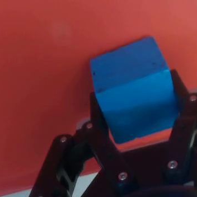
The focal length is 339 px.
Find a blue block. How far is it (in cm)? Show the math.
Pixel: (135, 98)
Opposite edges: (99, 104), (171, 78)
Size in the image = sqrt((171 - 99)**2 + (104 - 78)**2) = 77 px
Actual size ~ 4.5 cm
Distance from the camera = focal length * actual size / size in the image = 339 * 4.5 / 77 = 19.8 cm
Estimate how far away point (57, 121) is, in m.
0.30
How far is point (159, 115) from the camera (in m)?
0.21
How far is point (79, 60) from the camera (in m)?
0.27
